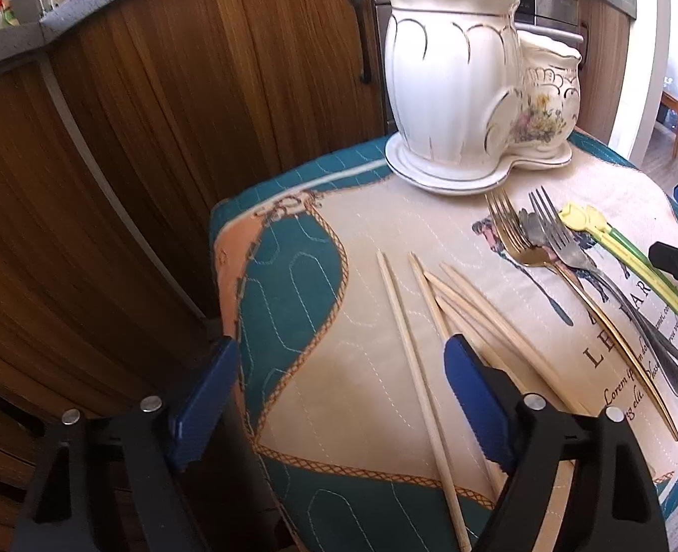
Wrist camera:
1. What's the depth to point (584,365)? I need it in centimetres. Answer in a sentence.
Relative to the camera, point (584,365) sits at a depth of 12.3 cm.
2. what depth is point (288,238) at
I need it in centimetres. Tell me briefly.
The camera depth at point (288,238) is 20.4 cm.
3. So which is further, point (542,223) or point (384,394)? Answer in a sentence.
As for point (542,223) and point (384,394), the farther away is point (542,223).
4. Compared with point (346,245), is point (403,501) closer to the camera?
Yes.
